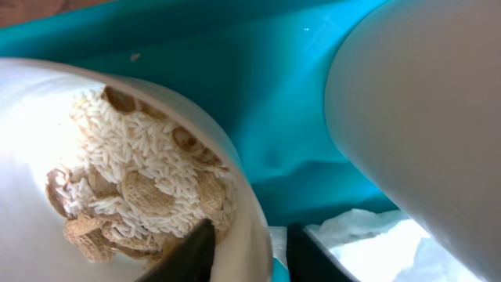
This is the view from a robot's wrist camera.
For the white bowl near (39, 257) to end up at the teal tray near (240, 53), does it shift right or left? Return JSON.

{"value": "right"}

Using the teal tray near (240, 53) as the origin, is the white bowl near (39, 257) up or down along the image's vertical axis? Return JSON.

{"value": "down"}

